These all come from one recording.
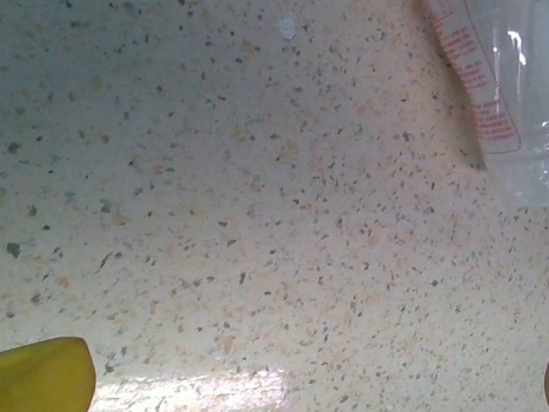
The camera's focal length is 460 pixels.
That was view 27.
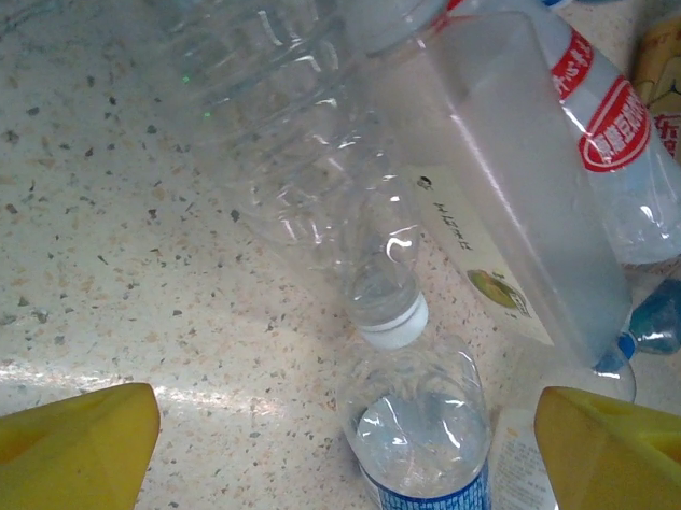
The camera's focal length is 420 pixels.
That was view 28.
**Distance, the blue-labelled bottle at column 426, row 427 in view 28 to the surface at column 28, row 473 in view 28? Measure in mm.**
Around 132 mm.

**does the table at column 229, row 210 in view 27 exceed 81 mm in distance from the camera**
Yes.

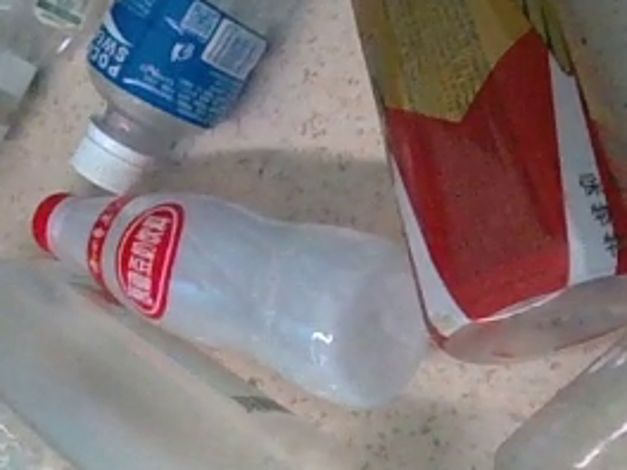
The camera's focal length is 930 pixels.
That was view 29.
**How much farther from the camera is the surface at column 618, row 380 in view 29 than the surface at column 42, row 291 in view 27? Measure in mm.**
106 mm.

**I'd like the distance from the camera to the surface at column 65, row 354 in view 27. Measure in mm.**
Around 88 mm.

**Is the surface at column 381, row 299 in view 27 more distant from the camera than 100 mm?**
Yes.

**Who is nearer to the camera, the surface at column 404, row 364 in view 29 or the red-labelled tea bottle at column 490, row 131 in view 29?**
The red-labelled tea bottle at column 490, row 131 in view 29.

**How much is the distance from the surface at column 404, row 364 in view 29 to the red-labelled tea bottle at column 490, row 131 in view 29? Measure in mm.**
Around 84 mm.

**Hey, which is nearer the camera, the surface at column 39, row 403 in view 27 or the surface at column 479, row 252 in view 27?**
The surface at column 39, row 403 in view 27.

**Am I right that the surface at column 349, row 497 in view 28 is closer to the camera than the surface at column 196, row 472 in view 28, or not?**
No.

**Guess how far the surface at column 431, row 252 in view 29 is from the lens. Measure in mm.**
Around 264 mm.

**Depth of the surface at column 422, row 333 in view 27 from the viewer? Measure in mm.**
Around 219 mm.

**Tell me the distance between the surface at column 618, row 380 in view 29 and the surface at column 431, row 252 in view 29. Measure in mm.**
Around 60 mm.

